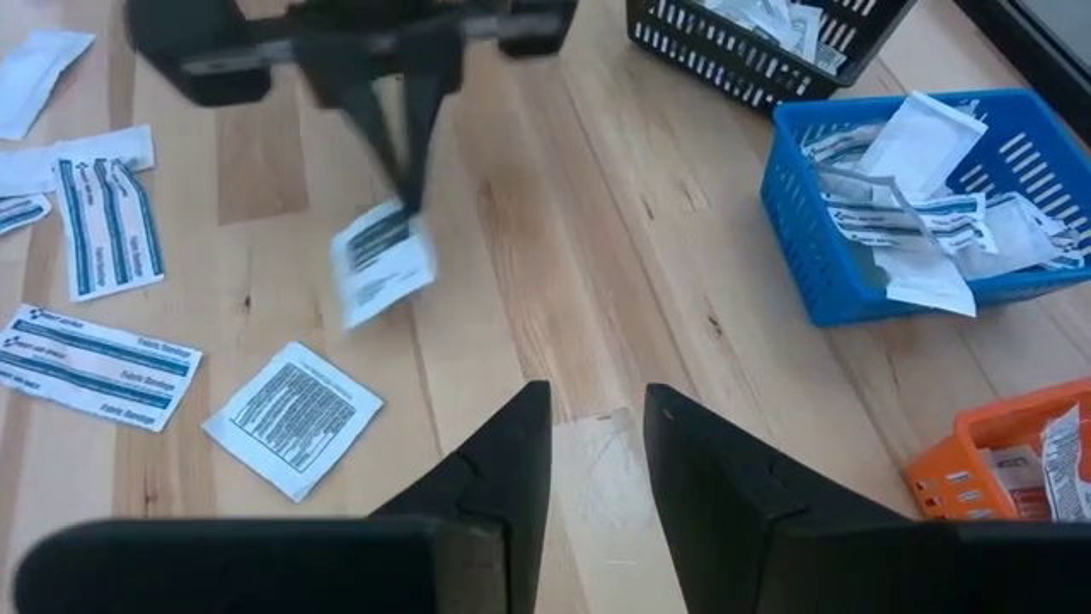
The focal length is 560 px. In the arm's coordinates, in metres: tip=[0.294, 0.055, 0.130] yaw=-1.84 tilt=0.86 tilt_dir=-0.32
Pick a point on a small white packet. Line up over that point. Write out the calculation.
Small white packet: pixel (290, 423)
Going straight down, the gripper lands at: (553, 512)
Offset right in the image ≈ -0.112 m
Offset up in the image ≈ 0.033 m
Image right, in the arm's axes = (cos(yaw), sin(yaw)) = (cos(-1.84), sin(-1.84)) = (-0.266, -0.964)
Image up, in the arm's axes = (-sin(yaw), cos(yaw)) = (0.964, -0.266)
Move = offset right × image right + offset up × image up = -0.112 × (-0.266, -0.964) + 0.033 × (0.964, -0.266) = (0.062, 0.099) m
New position = tip + move = (0.294, 0.055) + (0.062, 0.099) = (0.356, 0.154) m
Distance to move = √(0.062² + 0.099²) = 0.117 m
Lined up before moving (within 0.02 m)? 0.117 ≥ 0.02, so no
